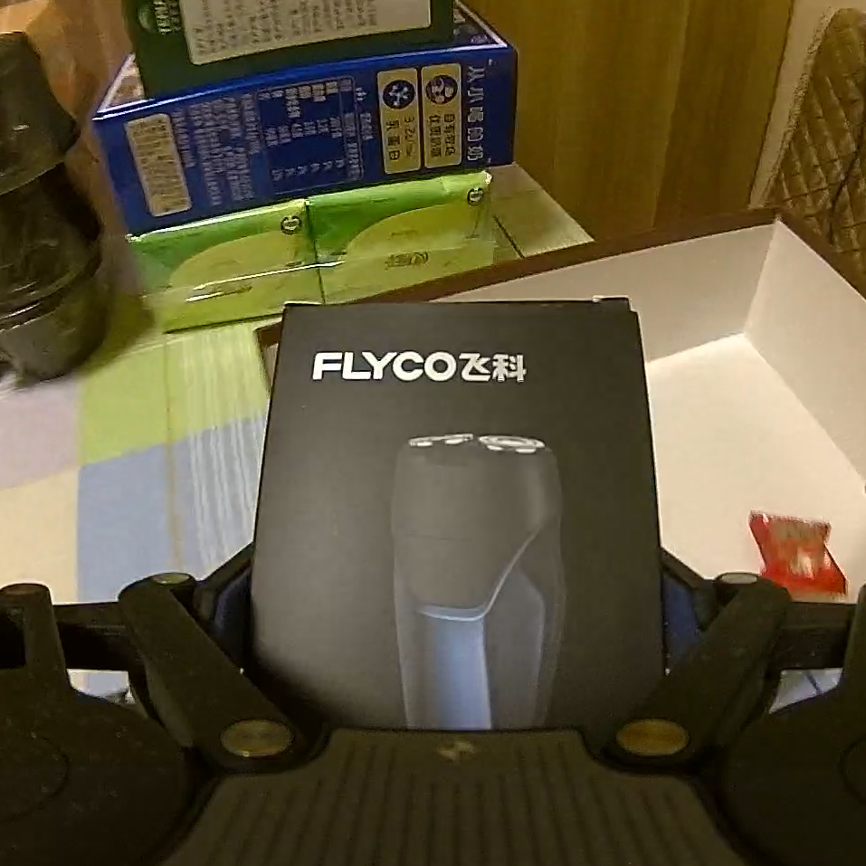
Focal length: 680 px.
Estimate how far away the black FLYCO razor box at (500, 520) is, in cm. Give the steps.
Actual size ≈ 7.4 cm
Edges: (256, 525), (657, 518)
Apparent size = √((657 − 256)² + (525 − 518)²) = 401 px
Distance = focal length × actual size / apparent size = 680 × 7.4 / 401 = 12.5 cm
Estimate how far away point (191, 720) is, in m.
0.062
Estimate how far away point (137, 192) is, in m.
0.405
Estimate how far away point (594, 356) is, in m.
0.134
